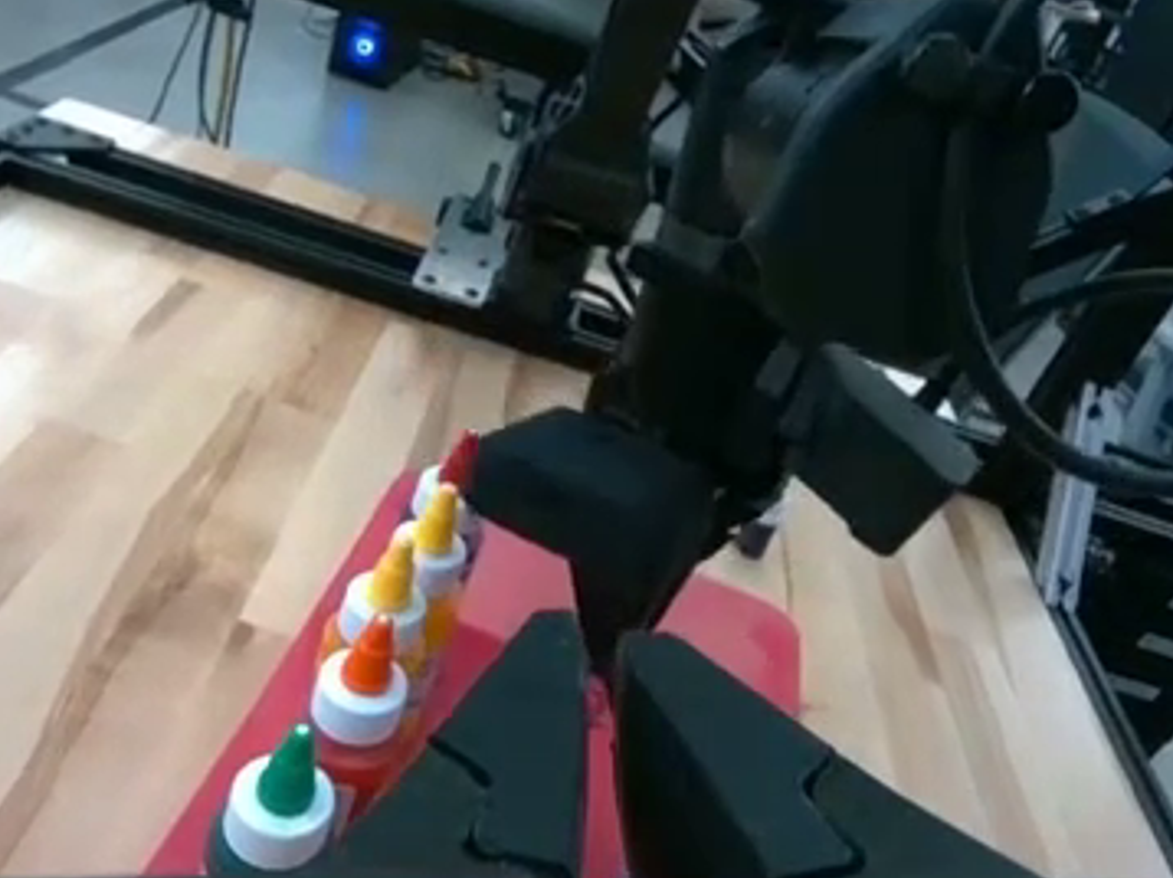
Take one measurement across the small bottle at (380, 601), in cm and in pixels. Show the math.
Real span ≈ 2.6 cm
Edges: (344, 596), (425, 608)
Apparent span = √((425 - 344)² + (608 - 596)²) = 82 px
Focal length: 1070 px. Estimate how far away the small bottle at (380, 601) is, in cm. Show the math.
Distance from the camera = focal length · real span / apparent span = 1070 · 2.6 / 82 = 33.9 cm
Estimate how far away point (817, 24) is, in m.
0.259
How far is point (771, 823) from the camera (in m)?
0.065
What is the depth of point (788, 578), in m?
0.604
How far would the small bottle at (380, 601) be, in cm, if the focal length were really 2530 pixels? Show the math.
Distance from the camera = focal length · real span / apparent span = 2530 · 2.6 / 82 = 80.2 cm
